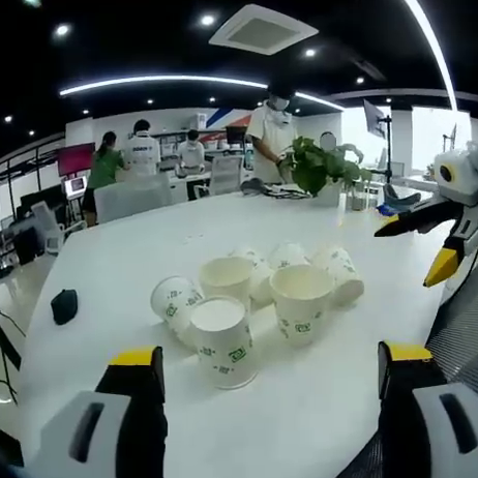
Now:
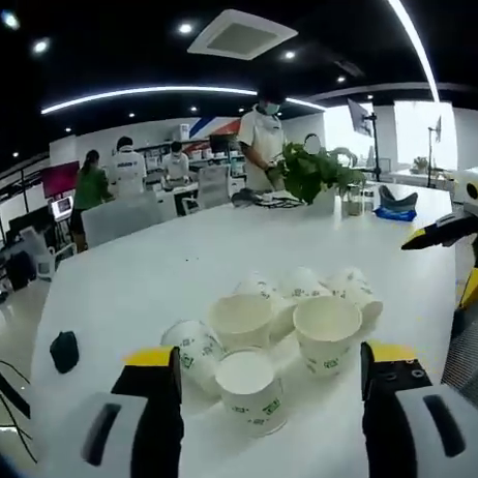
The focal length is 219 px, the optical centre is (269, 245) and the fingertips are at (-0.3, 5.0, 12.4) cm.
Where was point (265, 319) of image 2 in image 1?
[245, 275]
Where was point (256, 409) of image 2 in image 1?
[221, 352]
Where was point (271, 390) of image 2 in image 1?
[237, 334]
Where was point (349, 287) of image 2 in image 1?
[332, 264]
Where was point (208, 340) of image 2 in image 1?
[193, 294]
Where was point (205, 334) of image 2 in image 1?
[192, 290]
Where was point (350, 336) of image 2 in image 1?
[319, 298]
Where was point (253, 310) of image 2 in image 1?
[236, 267]
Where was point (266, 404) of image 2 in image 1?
[232, 348]
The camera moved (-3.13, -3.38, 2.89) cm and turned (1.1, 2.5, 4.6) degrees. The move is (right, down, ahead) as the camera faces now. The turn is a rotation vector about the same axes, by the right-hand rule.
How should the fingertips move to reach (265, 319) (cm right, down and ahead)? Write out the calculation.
Same point in image 1: (245, 275)
Lens distortion: too large to triangulate
Depth ≈ 22.6 cm
Right of the camera ≈ -0.5 cm
Down from the camera ≈ 8.0 cm
From the fingertips = (right, down, depth) − fingertips = (-0.5, 8.0, 22.6) − (-0.3, 5.0, 12.4) = (-0.2, 3.0, 10.2) cm
Between the fingers? no
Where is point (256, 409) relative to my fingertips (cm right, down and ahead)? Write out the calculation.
Same point in image 1: (221, 352)
Lens distortion: too large to triangulate
Depth ≈ 14.7 cm
Right of the camera ≈ -1.2 cm
Down from the camera ≈ 13.9 cm
From the fingertips = (right, down, depth) − fingertips = (-1.2, 13.9, 14.7) − (-0.3, 5.0, 12.4) = (-0.9, 8.9, 2.3) cm
Between the fingers? no
